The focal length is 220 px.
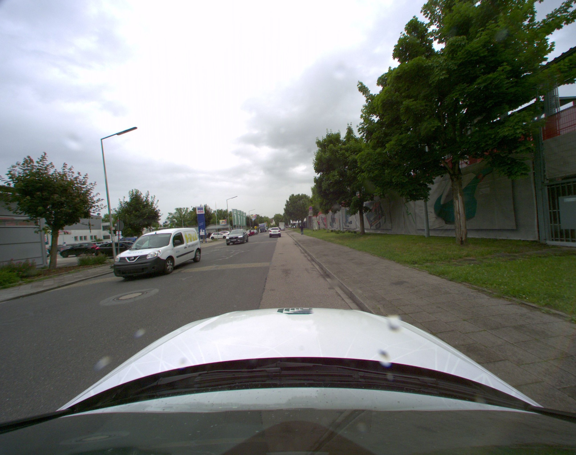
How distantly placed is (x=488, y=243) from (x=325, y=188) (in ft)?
34.6

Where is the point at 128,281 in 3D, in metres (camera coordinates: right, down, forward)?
(-5.80, 1.93, 7.62)

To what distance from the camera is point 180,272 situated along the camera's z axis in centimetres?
848

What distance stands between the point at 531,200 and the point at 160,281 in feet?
42.3

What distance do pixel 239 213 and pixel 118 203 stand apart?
120 ft

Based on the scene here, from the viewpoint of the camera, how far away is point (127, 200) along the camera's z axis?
74.0 feet

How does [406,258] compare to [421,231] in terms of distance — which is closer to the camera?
[406,258]

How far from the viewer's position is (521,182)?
7784 millimetres

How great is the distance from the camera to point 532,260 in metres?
5.01

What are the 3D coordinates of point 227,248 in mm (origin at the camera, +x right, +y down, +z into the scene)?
(-5729, 1913, 19208)

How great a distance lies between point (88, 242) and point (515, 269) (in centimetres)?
10555

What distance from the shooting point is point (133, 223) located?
823 inches

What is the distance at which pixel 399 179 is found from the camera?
8448mm

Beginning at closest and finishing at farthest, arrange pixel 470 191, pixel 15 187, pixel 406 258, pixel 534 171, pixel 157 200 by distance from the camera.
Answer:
pixel 406 258, pixel 534 171, pixel 470 191, pixel 15 187, pixel 157 200

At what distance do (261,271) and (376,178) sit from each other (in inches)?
238

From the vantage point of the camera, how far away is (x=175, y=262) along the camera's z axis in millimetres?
8809

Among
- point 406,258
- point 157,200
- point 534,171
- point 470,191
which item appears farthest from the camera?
point 157,200

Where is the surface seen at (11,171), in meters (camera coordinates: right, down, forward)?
(-14.35, -2.78, 11.03)

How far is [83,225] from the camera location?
13.7 metres

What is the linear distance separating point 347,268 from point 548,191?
7.13m

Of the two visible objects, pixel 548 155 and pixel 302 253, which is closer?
pixel 548 155

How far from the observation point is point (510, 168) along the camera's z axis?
21.2 ft
